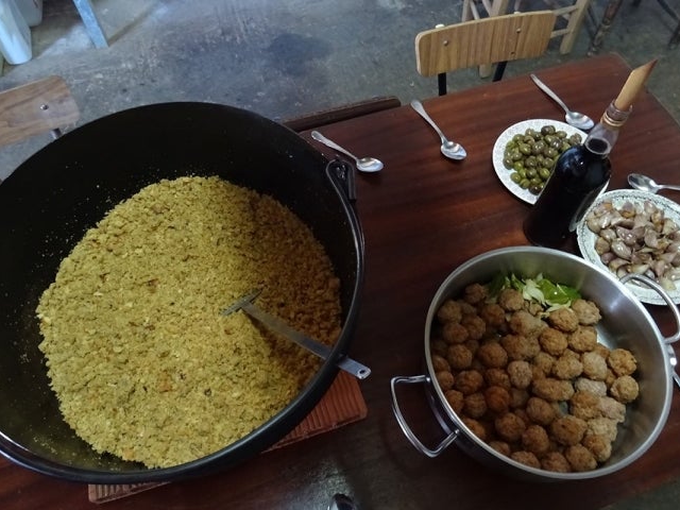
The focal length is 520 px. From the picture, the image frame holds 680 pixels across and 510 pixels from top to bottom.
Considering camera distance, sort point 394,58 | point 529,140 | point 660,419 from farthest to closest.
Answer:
point 394,58
point 529,140
point 660,419

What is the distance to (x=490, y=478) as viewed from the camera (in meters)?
0.78

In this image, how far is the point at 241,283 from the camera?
959 millimetres

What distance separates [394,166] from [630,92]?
0.46 m

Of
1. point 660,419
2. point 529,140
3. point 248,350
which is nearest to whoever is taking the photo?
point 660,419

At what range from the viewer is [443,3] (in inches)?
105

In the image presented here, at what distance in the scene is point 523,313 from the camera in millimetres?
853

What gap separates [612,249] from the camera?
969 mm

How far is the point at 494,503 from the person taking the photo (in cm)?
76

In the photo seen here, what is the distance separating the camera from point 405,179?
1.09 metres

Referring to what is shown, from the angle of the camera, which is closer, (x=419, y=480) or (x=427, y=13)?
(x=419, y=480)

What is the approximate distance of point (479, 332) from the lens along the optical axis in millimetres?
838

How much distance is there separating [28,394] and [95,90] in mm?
1835

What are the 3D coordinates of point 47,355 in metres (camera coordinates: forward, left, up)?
(0.89, 0.51, -0.18)

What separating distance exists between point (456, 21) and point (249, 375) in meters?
2.33

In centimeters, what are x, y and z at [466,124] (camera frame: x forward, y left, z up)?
(117, -28, 29)

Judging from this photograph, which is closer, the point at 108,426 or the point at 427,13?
the point at 108,426

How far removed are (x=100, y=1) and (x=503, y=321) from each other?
2730mm

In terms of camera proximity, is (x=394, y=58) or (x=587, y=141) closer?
(x=587, y=141)

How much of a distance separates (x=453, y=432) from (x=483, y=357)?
16 cm

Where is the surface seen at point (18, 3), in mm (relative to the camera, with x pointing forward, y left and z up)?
(2380, 1496, 1170)

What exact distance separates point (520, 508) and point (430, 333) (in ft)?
0.92

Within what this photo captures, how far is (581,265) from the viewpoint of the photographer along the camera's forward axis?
0.84 meters
